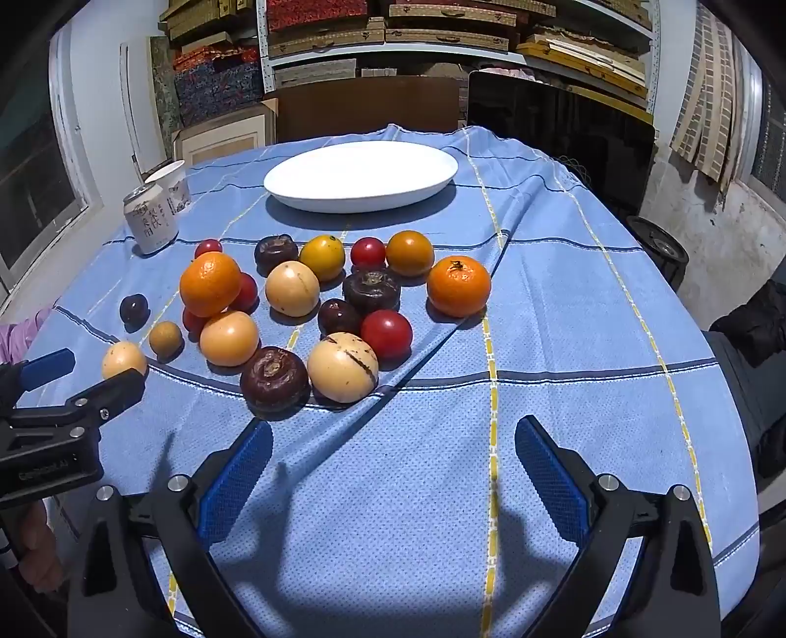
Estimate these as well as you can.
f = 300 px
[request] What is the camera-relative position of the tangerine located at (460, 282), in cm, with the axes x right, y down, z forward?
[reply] (4.2, -3.4, 19.2)
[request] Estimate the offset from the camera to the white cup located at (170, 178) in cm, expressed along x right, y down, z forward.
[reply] (-33.9, -23.6, 31.6)
